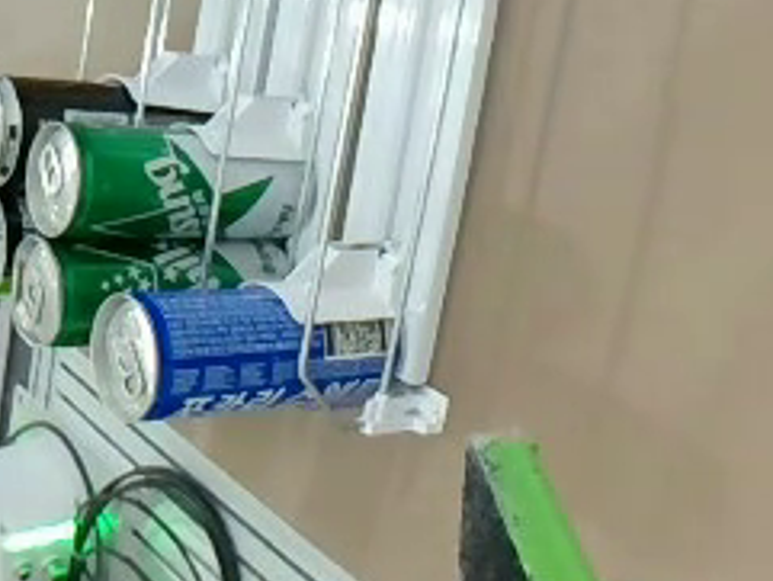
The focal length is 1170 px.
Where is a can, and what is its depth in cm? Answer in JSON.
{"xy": [210, 348], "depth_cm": 45.6}
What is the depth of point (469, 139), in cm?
49.9
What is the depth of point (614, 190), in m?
0.439
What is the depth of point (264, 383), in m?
0.472
